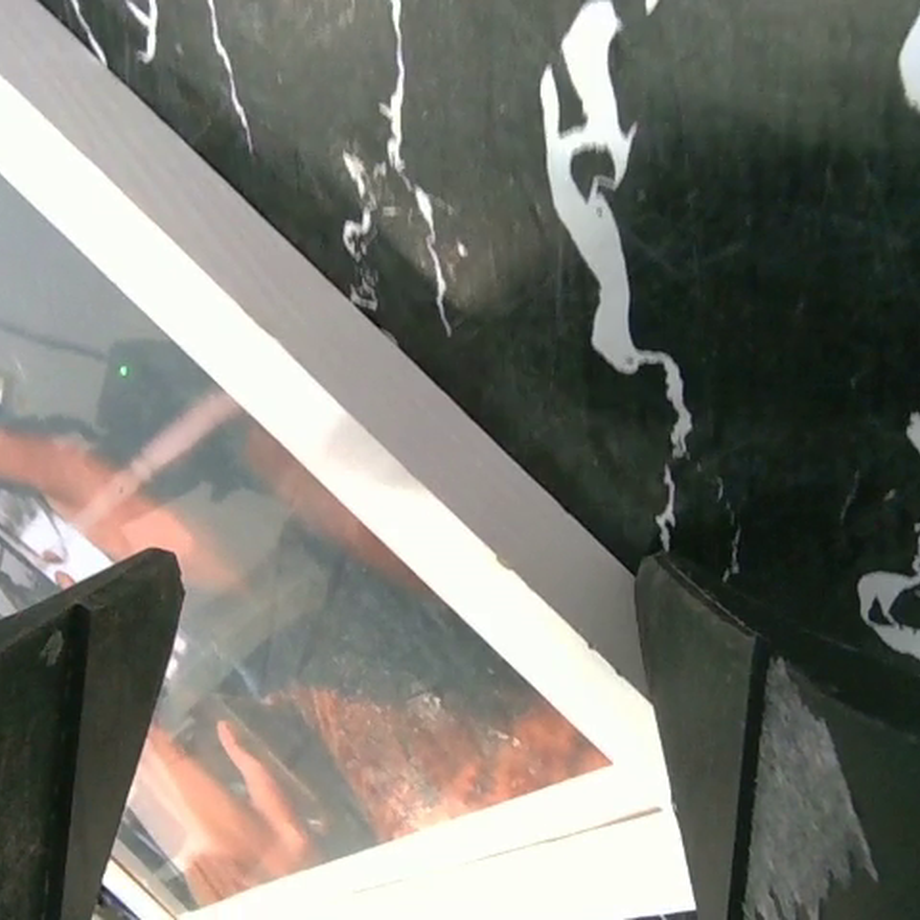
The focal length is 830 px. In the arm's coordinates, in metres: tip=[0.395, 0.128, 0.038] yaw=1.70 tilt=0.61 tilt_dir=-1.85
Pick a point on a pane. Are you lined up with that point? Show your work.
Pane: at (29, 445)
Going straight down, the gripper lands at: (416, 552)
Error right in the picture ~ -0.143 m
Error up in the picture ~ -0.037 m (as if seen from straight overhead; perspective puts the point's pixel above the landing spot)
Picture right, in the arm's axes = (cos(yaw), sin(yaw)) = (cos(1.70), sin(1.70)) = (-0.129, 0.992)
Picture up, in the arm's axes = (-sin(yaw), cos(yaw)) = (-0.992, -0.129)
Move = error right * picture right + error up * picture up = -0.143 * (-0.129, 0.992) + (-0.037) * (-0.992, -0.129) = (0.055, -0.137) m
New position = tip + move = (0.395, 0.128) + (0.055, -0.137) = (0.450, -0.009) m
Distance to move = sqrt(0.055**2 + (-0.137)**2) = 0.148 m
Lined up (within 0.02 m)? 0.148 >= 0.02, so no
